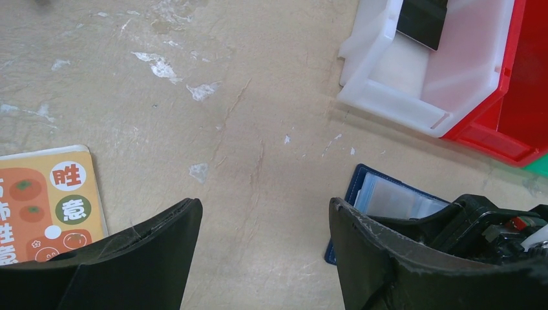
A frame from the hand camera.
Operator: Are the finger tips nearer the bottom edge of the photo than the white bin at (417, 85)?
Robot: yes
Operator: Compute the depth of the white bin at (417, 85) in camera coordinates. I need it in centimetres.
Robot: 30.5 cm
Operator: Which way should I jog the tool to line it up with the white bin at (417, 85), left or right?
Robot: right
